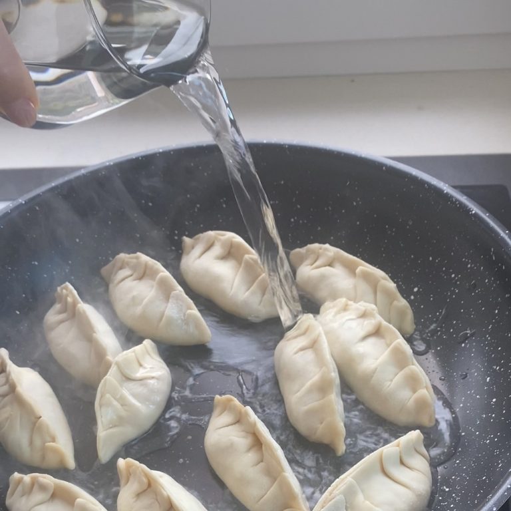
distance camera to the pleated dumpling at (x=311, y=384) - 54 centimeters
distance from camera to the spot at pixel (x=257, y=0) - 71 centimeters
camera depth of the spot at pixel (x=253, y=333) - 60 centimeters
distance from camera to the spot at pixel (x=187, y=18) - 49 centimeters
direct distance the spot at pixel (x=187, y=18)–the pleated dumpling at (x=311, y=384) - 20 centimeters
